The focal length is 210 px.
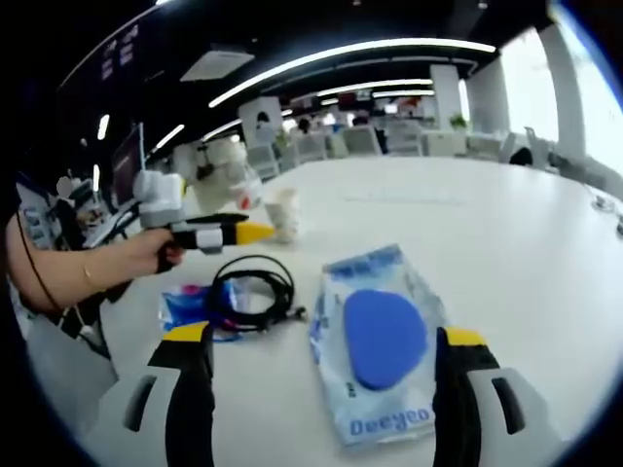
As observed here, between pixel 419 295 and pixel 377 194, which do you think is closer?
pixel 419 295

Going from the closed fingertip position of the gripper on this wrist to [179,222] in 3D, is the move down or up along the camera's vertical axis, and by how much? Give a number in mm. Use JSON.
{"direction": "up", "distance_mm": 74}

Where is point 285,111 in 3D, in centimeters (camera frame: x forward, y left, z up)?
(476.1, 95.6, 338.7)

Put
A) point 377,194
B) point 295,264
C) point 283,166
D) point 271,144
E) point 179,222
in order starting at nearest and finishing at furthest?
point 179,222
point 295,264
point 377,194
point 271,144
point 283,166

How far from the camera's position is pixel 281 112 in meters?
4.759

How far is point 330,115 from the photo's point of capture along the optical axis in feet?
12.827

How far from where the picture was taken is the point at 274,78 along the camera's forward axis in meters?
3.874

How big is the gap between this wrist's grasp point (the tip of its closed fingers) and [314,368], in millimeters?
74

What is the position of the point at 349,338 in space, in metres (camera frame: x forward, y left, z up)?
(0.172, -0.026, -0.093)

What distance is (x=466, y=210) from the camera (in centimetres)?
35.0

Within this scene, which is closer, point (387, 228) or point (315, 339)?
point (315, 339)

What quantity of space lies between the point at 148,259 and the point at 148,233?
33 millimetres

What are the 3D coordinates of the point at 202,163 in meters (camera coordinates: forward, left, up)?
(4.584, 3.140, 1.943)

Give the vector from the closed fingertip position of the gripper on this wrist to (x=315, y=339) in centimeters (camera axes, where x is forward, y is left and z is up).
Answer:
(5.7, 1.7, -4.5)

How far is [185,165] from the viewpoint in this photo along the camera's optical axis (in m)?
4.339

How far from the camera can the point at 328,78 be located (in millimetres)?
4334

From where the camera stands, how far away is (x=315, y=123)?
3.331 metres

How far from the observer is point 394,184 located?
1.805 ft

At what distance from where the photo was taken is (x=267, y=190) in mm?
745

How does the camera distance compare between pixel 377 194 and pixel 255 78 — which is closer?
pixel 377 194

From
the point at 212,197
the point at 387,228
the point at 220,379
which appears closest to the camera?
the point at 220,379

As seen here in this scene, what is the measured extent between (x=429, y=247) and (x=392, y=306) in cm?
13.9

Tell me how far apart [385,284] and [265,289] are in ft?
0.514

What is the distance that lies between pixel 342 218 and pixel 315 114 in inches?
137.37

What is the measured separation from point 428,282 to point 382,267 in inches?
2.47

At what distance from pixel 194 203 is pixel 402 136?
2860 millimetres

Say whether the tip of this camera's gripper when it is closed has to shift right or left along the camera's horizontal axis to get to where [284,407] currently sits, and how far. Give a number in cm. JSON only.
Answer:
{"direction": "left", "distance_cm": 4.2}
